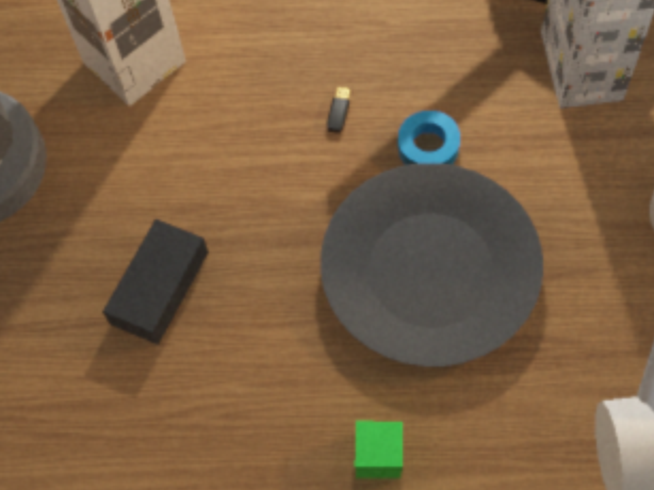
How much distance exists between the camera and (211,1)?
3.859ft

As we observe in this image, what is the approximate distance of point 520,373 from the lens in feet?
3.27

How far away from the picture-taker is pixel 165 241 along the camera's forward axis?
102.9 cm

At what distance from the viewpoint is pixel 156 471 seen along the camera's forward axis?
3.198 ft

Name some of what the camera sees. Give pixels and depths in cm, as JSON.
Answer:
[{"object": "plate", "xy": [431, 265], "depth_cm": 103.8}]

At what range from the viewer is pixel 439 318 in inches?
40.02

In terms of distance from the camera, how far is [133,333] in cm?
102.3
